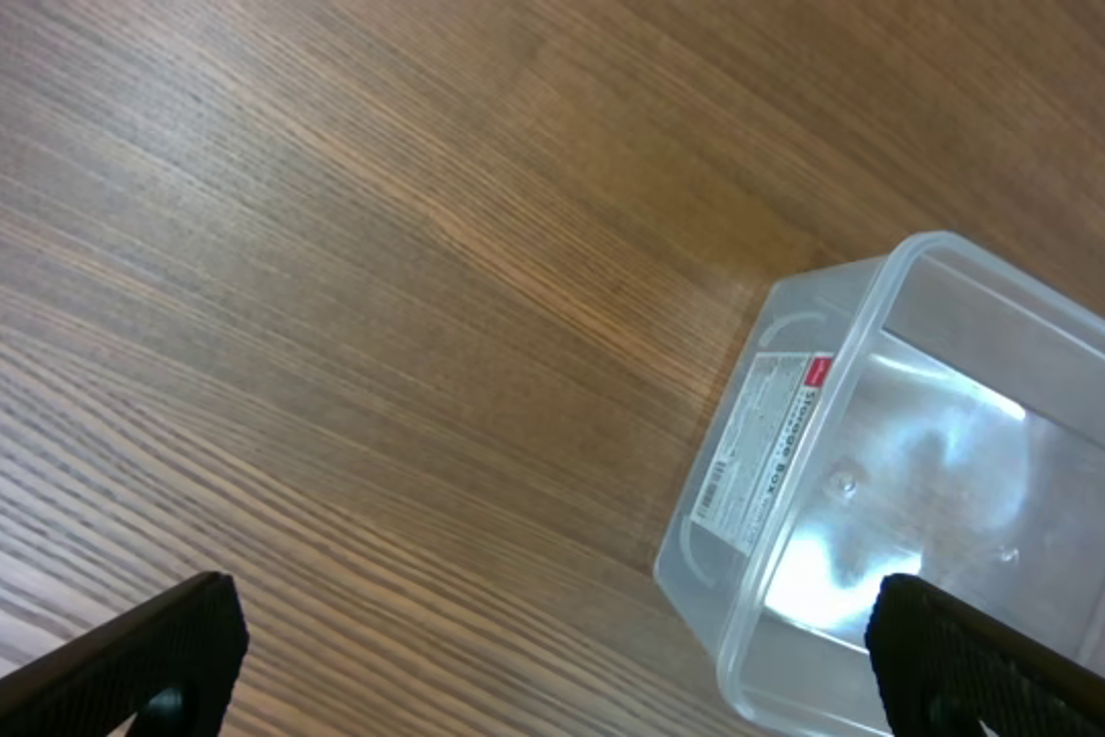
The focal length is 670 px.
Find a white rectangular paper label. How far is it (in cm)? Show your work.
Position in the image: (786, 375)
Endpoints: (719, 535), (796, 352)
Size in pixels = √((796 − 719)² + (535 − 352)²) = 199 px
Actual size ≈ 8.0 cm
Depth = focal length × actual size ÷ size in pixels = 670 × 8.0 ÷ 199 = 26.9 cm
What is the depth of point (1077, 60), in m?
0.359
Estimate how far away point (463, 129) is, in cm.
28.6
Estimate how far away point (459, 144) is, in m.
0.286
